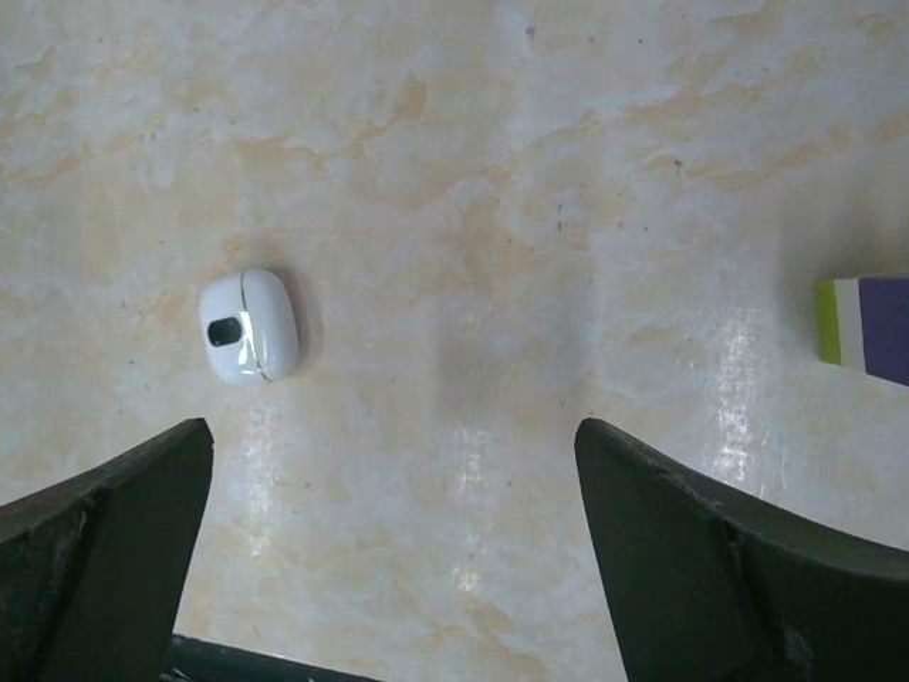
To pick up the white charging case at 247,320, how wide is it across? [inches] 1.7 in
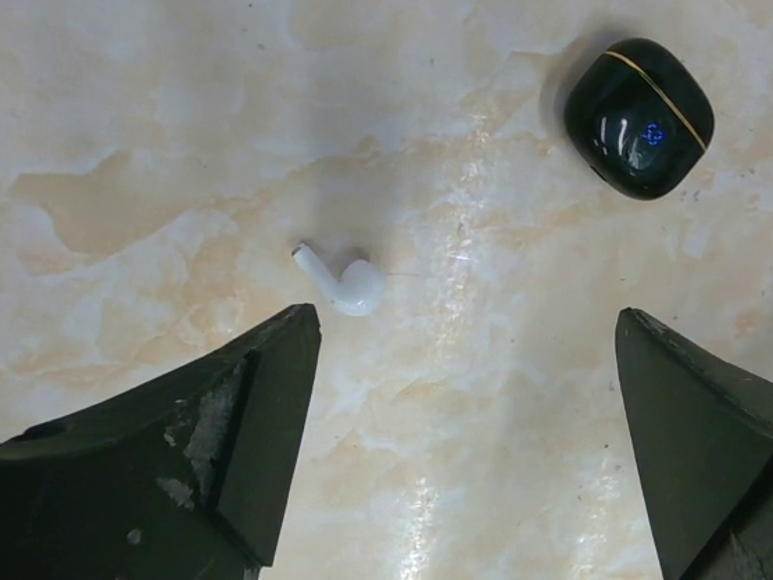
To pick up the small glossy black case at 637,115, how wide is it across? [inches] 2.0 in
